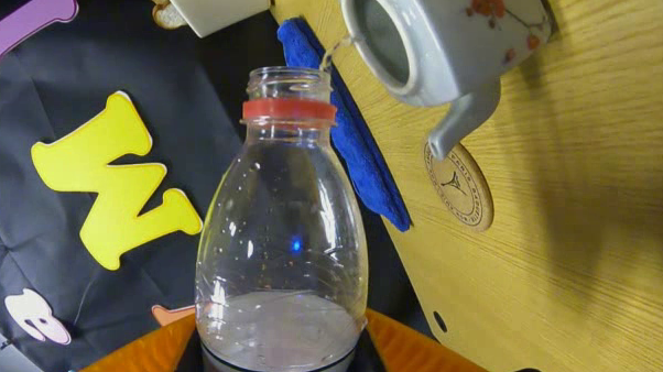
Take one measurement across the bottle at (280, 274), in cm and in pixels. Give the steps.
Physical size: about 5.1 cm
Edges: (196, 274), (366, 274)
Size in the image = 366 - 196 = 170 px
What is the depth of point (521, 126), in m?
0.165
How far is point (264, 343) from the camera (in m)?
0.088
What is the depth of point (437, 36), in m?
0.086
